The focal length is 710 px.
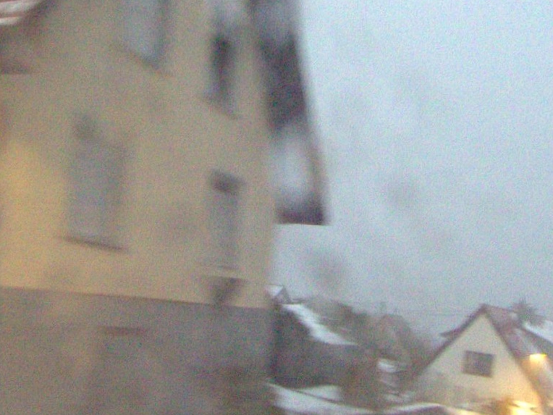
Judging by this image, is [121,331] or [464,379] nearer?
[121,331]

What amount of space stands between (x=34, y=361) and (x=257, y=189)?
22.9 feet

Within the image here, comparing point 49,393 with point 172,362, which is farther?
point 172,362

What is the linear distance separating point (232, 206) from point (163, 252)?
2.76 meters

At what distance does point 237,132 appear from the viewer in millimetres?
14000

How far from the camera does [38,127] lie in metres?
9.07

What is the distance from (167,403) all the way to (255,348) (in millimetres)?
3338

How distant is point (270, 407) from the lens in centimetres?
1373

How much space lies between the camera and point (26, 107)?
8.87 meters

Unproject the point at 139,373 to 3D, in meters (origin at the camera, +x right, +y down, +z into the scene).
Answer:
(-2.21, 2.57, 11.18)

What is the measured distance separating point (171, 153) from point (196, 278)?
233 cm

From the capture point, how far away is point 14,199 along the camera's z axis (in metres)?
8.72

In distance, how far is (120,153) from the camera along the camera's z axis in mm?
10840

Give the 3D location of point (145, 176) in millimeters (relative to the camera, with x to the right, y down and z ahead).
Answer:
(-2090, -461, 11284)

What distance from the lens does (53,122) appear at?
9335 millimetres

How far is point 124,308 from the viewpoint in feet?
35.2

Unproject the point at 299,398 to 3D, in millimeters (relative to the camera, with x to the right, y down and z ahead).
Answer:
(579, 4805, 18345)

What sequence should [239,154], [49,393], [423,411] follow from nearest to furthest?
[49,393]
[239,154]
[423,411]

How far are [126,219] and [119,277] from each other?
2.79 feet

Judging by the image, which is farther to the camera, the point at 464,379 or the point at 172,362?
the point at 464,379

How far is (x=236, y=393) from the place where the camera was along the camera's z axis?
13.6 meters

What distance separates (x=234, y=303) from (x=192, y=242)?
203cm

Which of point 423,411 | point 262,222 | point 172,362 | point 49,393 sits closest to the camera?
point 49,393
